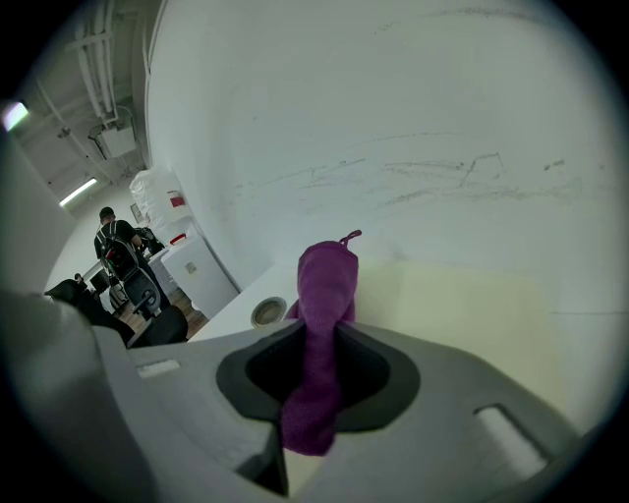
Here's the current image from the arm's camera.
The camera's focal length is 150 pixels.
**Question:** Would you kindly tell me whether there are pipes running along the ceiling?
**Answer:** Yes, there are pipes running along the ceiling.

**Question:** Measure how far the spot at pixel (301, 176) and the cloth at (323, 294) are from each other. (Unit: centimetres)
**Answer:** About 15.6 cm, straight-line.

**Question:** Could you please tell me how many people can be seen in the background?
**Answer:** One person can be seen in the background.

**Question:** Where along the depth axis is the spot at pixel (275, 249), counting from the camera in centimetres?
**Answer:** It's 33.0 cm away.

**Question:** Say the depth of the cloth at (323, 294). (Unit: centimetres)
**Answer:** Roughly 10.5 cm from the viewpoint.

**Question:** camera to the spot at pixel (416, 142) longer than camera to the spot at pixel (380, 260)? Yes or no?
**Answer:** No

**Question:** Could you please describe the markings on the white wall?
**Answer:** Dark scuffs and scratches

